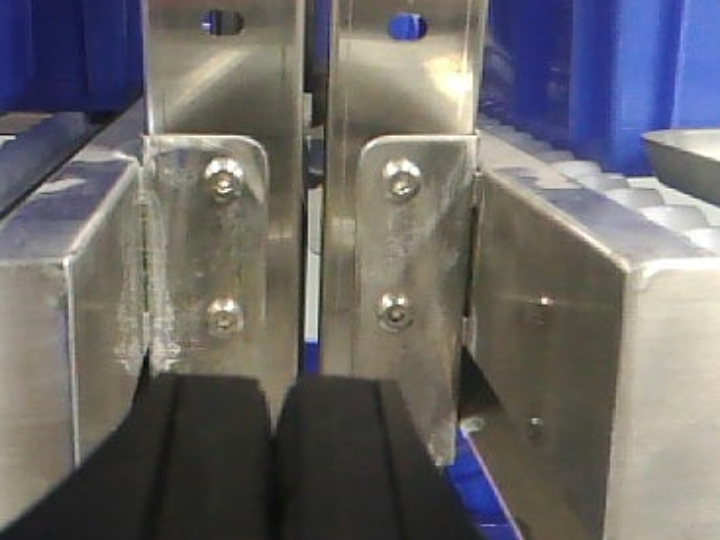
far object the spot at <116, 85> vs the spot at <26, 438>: The spot at <116, 85>
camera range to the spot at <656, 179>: 501 millimeters
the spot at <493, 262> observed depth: 313 millimeters
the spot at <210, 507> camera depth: 87 millimeters
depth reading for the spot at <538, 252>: 262 millimeters
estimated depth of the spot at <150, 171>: 298 millimeters
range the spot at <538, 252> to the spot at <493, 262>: 51 millimeters
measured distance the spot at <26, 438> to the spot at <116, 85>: 645 millimeters
